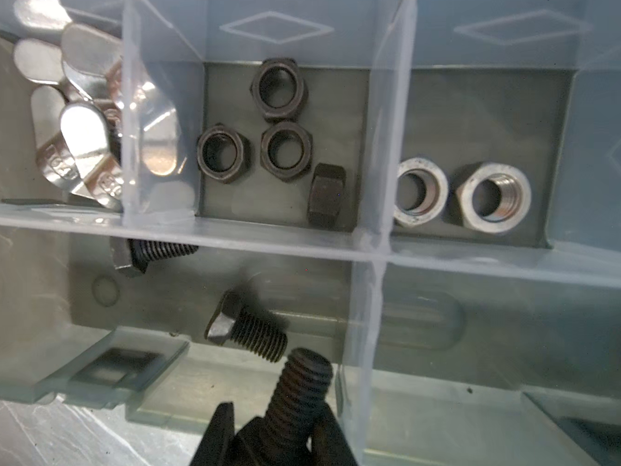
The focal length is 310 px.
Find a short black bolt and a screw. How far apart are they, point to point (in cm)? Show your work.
Short black bolt: at (235, 325), depth ≈ 13.1 cm
Screw: at (306, 377), depth ≈ 7.9 cm
Difference across the image ≈ 2.4 cm
Depth difference = 13.1 - 7.9 = 5.2 cm
Distance = √(difference across the image² + depth difference²) = √(2.4² + 5.2²) = 5.7 cm
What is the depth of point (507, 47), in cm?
10.2
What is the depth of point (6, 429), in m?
0.182
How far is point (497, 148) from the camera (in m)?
0.124
